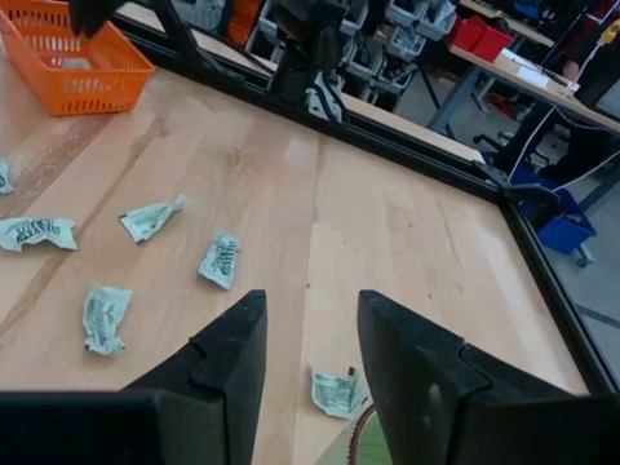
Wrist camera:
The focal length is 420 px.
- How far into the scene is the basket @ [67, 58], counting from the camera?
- ~47.7 cm
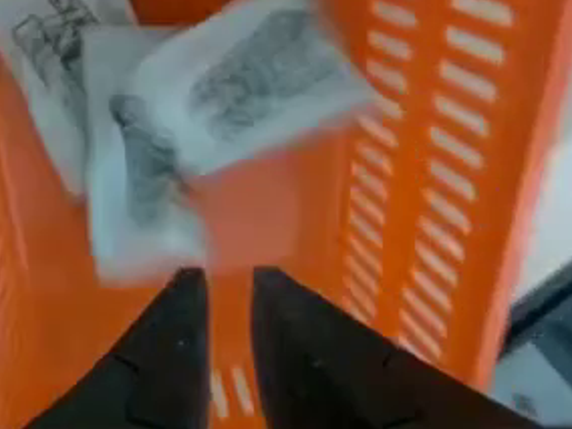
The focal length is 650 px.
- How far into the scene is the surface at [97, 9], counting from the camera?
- ~13.2 cm
